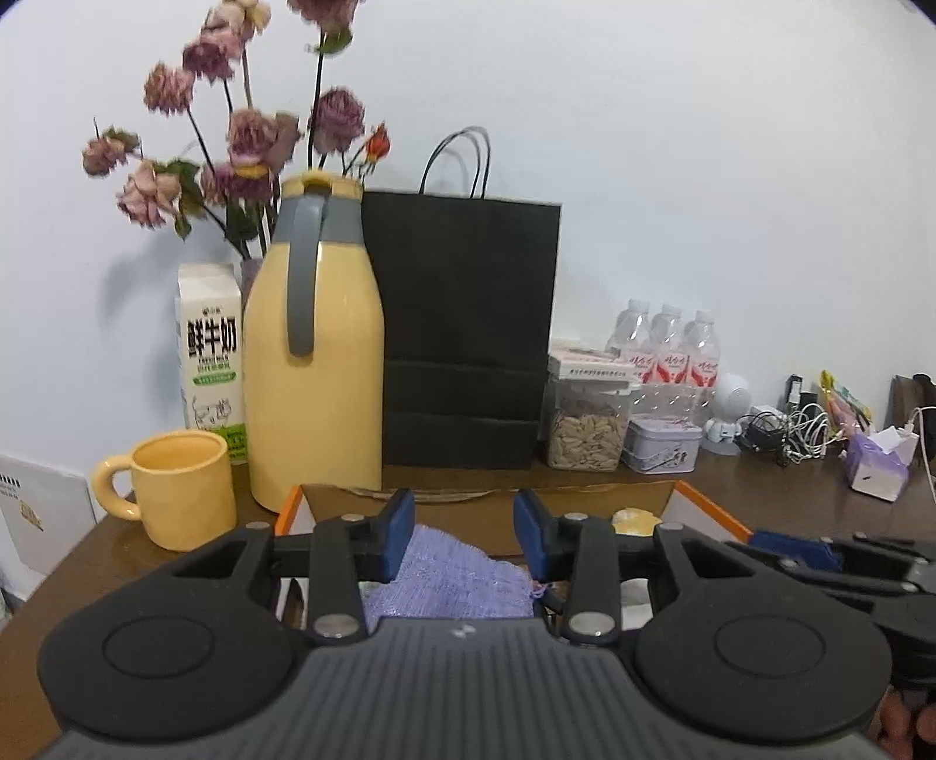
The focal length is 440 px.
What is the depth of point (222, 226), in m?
0.428
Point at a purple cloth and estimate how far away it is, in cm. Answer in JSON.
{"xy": [450, 577], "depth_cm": 25.0}
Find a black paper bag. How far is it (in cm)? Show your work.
Pixel: (463, 334)
Edge pixels: (442, 468), (463, 198)
Apparent span = √((463 − 442)² + (468 − 198)²) = 271 px
True span ≈ 32.5 cm
Distance from the camera = focal length × true span ÷ apparent span = 440 × 32.5 ÷ 271 = 52.8 cm
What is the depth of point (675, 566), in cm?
7.5
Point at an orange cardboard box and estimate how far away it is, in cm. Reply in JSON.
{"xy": [711, 511], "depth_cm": 31.1}
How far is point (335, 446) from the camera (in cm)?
37.6
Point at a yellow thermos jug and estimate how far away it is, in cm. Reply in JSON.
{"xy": [313, 363], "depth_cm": 34.6}
